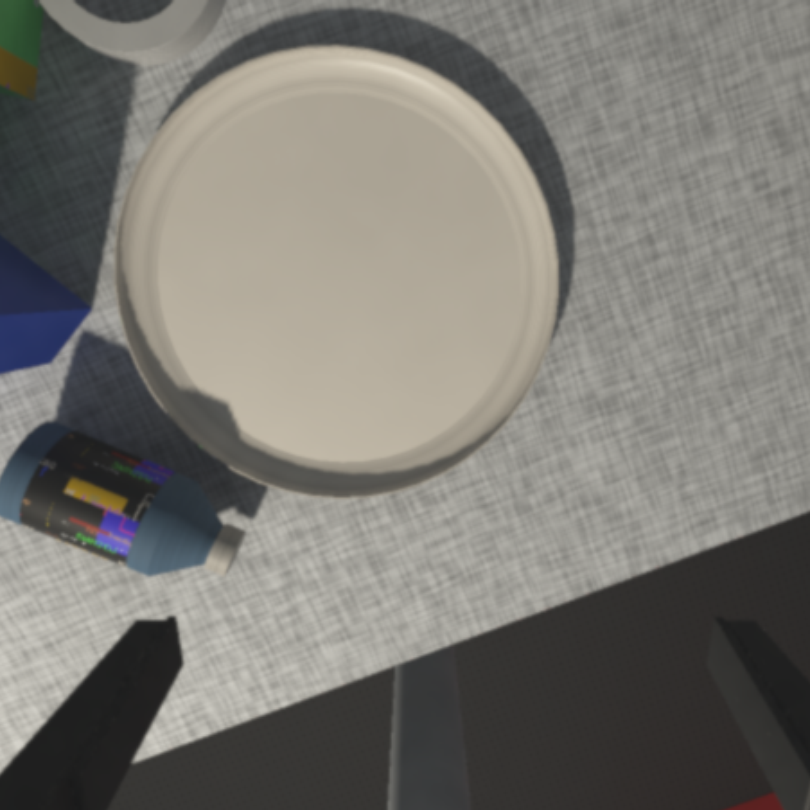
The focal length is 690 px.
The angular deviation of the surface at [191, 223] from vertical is 90°.
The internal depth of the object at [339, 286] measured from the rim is 14 mm.
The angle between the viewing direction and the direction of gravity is 10°.
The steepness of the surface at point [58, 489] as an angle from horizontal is 17°.
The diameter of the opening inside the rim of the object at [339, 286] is 260 mm.
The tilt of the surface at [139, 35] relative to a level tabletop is 0°.
